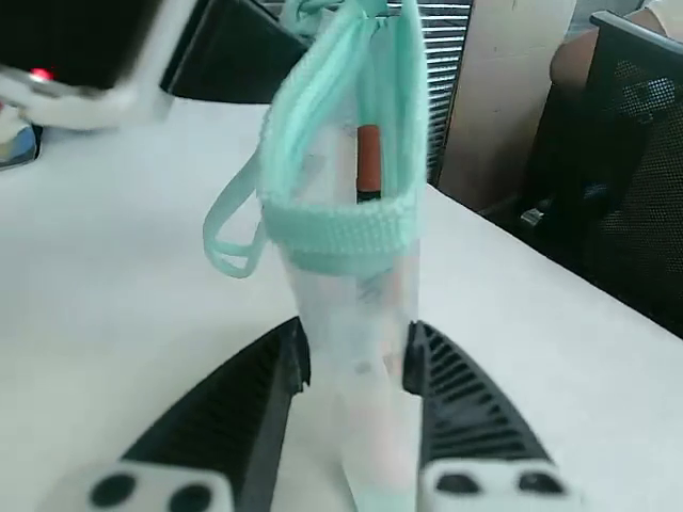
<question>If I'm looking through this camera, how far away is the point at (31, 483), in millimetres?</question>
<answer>about 221 millimetres</answer>
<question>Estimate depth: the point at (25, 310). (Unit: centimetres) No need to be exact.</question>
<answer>about 29 centimetres</answer>
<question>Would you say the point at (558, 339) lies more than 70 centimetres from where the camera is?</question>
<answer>no</answer>
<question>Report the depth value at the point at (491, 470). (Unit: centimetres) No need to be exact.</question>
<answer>about 8 centimetres</answer>
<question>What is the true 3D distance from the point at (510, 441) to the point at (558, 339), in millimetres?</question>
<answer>about 306 millimetres</answer>
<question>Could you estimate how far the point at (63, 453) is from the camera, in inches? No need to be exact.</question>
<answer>about 9 inches</answer>
